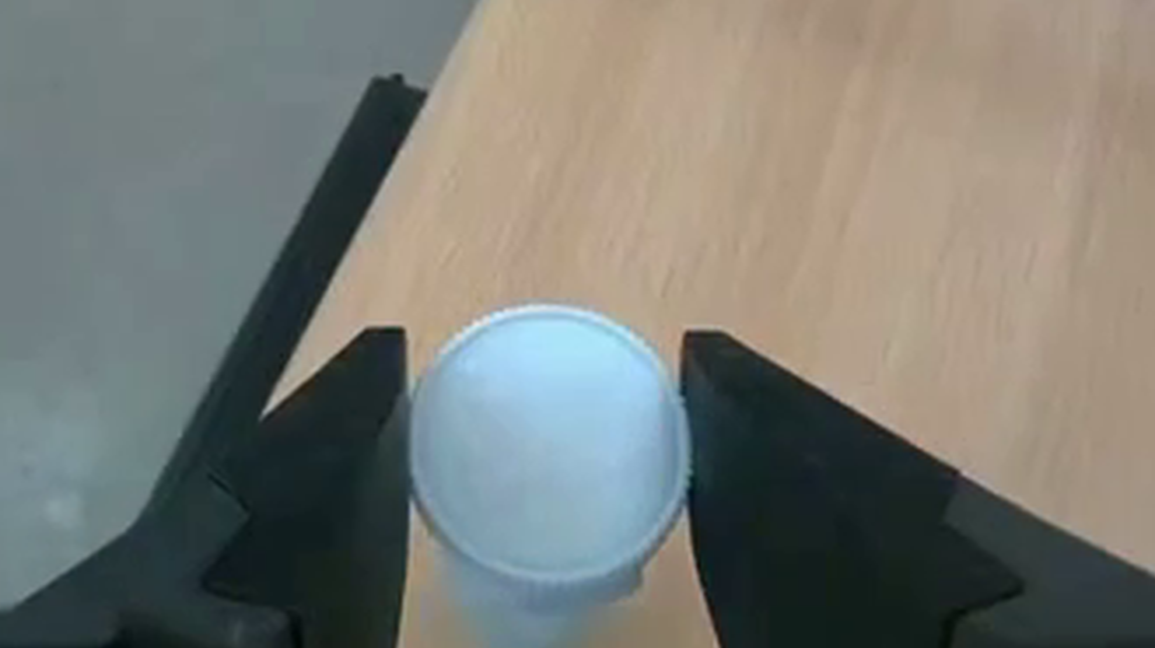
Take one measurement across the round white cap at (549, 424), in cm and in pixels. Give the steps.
True size ≈ 2.5 cm
Edge pixels: (549, 306), (549, 586)
Size in pixels = 586 - 306 = 280 px
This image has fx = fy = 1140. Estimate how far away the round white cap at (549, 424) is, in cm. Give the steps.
Distance from the camera = focal length × true size / size in pixels = 1140 × 2.5 / 280 = 10.2 cm
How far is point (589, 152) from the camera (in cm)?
18.8
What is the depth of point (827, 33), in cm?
19.3
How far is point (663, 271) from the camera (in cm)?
17.7
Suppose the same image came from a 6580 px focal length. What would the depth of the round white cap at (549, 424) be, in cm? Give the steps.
Distance from the camera = focal length × true size / size in pixels = 6580 × 2.5 / 280 = 58.8 cm
